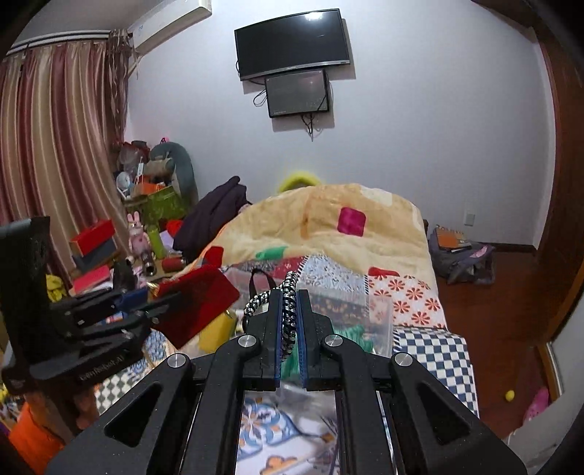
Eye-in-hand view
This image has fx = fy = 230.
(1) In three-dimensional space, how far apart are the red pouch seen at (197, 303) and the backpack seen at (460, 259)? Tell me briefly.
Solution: Roughly 1.376 m in a straight line.
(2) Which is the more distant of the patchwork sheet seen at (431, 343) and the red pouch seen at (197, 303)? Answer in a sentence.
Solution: The patchwork sheet is the farther one.
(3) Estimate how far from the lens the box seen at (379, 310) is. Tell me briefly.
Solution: 0.291 m or so.
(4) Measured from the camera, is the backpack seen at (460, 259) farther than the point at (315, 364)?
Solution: Yes.
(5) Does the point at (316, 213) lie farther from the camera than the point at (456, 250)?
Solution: No.
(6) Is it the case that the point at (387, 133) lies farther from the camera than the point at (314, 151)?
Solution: No.
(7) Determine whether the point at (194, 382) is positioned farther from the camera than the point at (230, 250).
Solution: No.
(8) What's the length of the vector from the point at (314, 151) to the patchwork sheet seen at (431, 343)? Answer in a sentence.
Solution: It's about 1.368 m.
